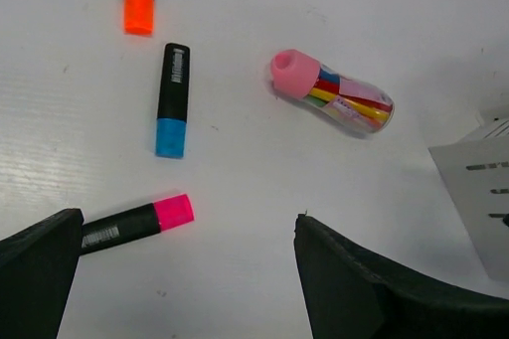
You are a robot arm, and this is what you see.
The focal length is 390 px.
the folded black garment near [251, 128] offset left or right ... not in view
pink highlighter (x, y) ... [137, 222]
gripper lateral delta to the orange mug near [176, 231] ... not visible
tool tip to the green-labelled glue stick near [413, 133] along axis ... no green-labelled glue stick visible
